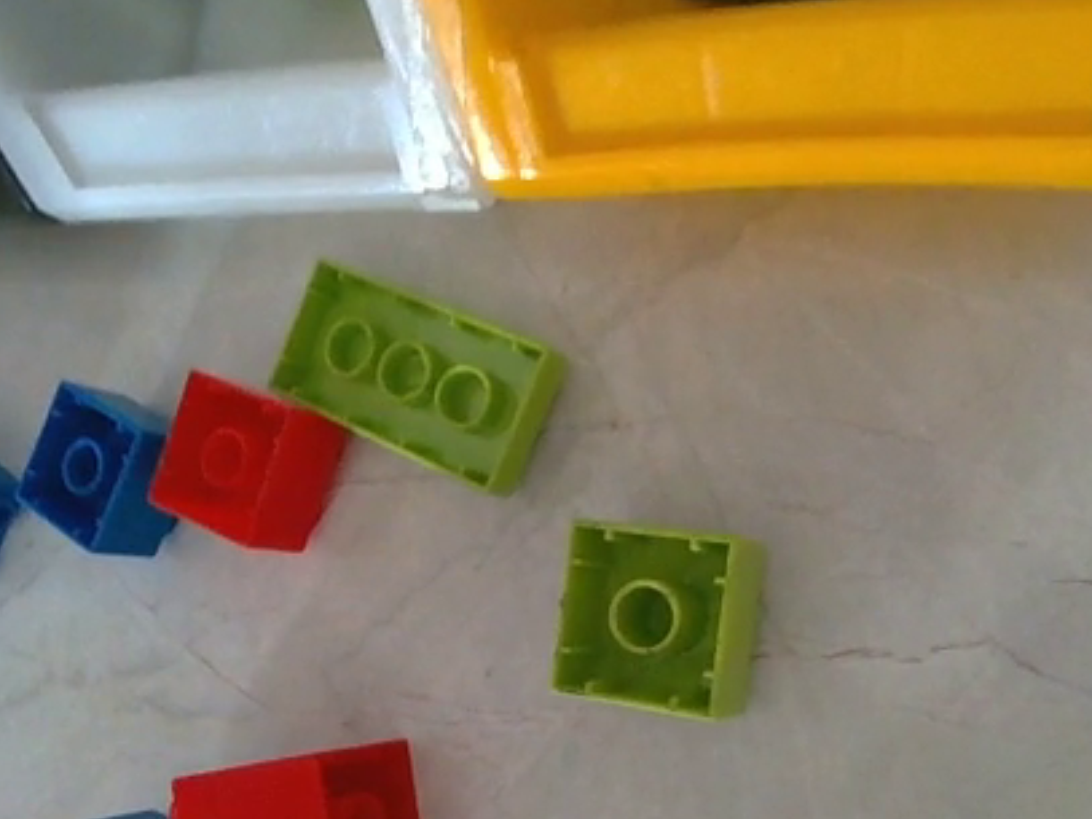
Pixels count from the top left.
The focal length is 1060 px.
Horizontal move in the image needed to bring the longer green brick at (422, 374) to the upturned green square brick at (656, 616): right.
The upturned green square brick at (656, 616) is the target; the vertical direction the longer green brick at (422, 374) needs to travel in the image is down.
